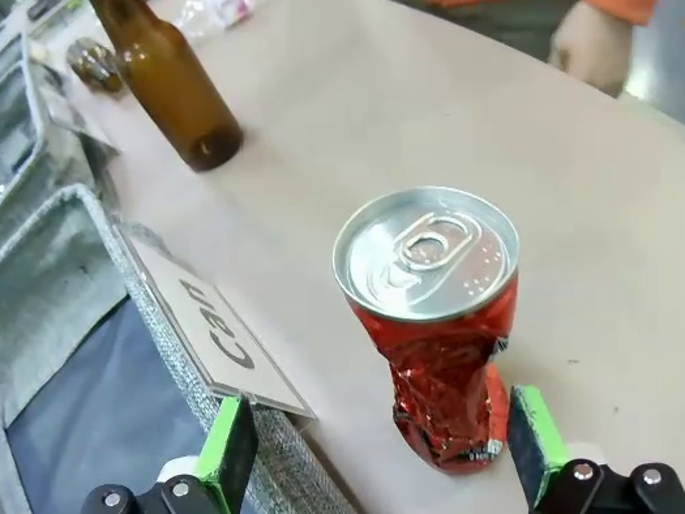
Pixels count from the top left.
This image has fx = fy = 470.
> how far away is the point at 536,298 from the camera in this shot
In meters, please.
~0.234 meters.
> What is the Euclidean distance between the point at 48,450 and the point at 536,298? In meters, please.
~0.328 meters.
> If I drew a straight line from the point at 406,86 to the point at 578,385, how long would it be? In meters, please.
~0.254 meters.
